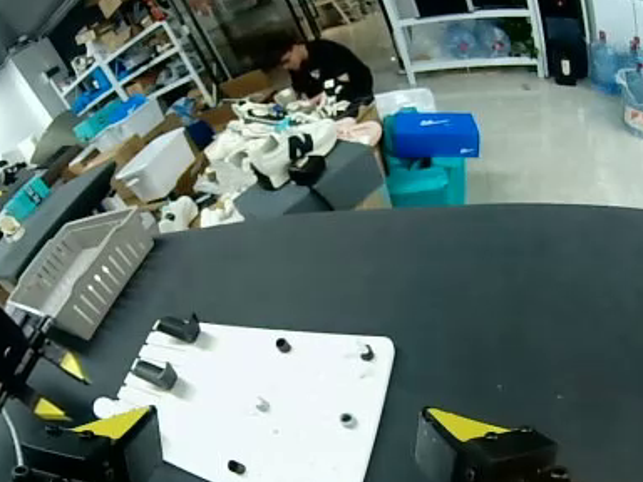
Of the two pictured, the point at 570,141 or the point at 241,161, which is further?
the point at 570,141

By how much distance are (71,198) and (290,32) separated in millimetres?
3553

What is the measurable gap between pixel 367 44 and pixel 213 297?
4376mm

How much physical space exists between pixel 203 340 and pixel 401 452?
0.786ft

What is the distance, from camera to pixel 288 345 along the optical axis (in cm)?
30.9

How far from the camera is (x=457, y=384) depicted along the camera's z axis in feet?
0.808

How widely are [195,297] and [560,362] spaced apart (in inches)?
16.36

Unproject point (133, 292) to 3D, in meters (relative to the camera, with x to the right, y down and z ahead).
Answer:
(-0.299, 0.076, 0.501)

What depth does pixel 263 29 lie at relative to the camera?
3542 millimetres

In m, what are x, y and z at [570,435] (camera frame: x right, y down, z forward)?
(0.186, 0.132, 0.180)

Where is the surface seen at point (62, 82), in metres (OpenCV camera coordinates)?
(-3.635, -2.469, 3.751)

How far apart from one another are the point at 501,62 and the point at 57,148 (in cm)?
459.2

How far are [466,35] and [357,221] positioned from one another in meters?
2.891

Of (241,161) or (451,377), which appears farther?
(241,161)

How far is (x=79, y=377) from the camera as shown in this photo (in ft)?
0.937

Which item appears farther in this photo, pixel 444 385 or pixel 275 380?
pixel 275 380

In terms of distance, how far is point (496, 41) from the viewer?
7.641ft

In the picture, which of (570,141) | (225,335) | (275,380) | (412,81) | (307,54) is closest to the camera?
(275,380)

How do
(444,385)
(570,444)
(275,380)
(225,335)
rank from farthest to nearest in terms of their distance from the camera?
(225,335)
(275,380)
(444,385)
(570,444)

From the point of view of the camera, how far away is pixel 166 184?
1.732 meters

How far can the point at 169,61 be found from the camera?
316.6cm

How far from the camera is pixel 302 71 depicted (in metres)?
2.162

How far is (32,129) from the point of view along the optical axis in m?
3.469
